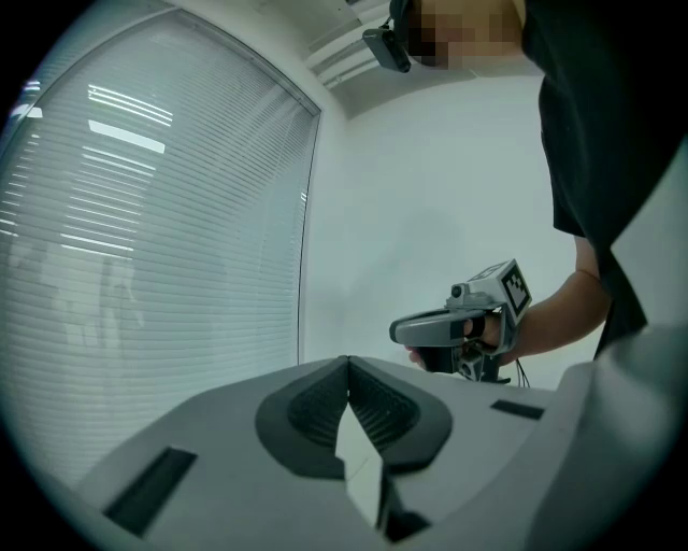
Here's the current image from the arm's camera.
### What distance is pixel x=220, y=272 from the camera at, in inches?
15.3 in

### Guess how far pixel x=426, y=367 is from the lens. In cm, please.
18.4 cm

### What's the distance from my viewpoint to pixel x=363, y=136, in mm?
985 mm

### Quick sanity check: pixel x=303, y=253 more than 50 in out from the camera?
No

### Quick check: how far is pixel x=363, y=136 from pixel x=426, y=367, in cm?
140.7 cm

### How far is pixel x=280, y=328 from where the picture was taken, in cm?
55.0 cm

